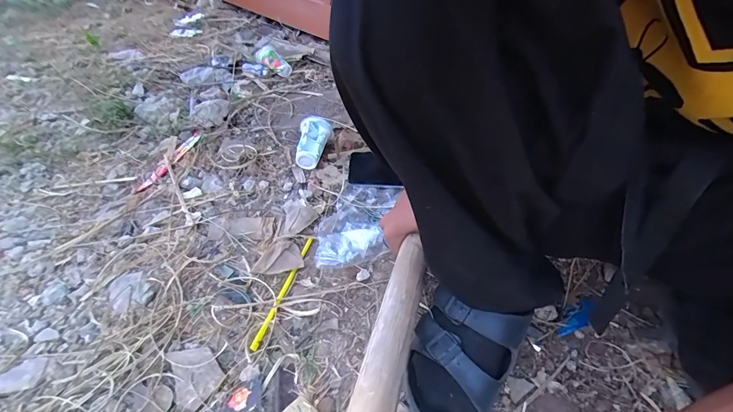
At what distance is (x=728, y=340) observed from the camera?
33.1 cm

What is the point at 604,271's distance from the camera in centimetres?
49.3

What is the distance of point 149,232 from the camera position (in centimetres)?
59.4

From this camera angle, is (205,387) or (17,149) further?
(17,149)

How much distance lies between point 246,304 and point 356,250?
0.170 meters

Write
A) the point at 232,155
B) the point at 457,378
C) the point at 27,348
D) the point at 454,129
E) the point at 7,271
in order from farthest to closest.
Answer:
the point at 232,155 > the point at 7,271 > the point at 27,348 > the point at 457,378 > the point at 454,129

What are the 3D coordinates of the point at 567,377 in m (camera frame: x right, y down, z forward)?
(0.228, 0.194, 0.405)

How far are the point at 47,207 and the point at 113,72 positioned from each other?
685 millimetres

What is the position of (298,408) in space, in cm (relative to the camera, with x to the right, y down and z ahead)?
(-7.0, 20.7, 36.7)

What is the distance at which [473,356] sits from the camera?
1.215ft

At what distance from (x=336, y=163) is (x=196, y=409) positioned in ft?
1.489

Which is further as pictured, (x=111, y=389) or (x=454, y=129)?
(x=111, y=389)

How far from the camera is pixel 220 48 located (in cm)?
127.0

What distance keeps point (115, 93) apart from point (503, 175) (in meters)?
1.152

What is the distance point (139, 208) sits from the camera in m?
0.630

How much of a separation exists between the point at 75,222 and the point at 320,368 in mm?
509

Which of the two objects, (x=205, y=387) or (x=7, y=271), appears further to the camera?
(x=7, y=271)

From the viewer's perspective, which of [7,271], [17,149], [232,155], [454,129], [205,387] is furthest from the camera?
[17,149]

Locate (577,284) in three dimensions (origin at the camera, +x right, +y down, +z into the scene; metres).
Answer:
(0.289, 0.108, 0.490)

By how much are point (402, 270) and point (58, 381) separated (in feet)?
1.337

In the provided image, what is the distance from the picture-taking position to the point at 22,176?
711 mm

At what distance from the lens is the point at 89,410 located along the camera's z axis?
38.0 centimetres

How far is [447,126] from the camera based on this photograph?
18.7cm
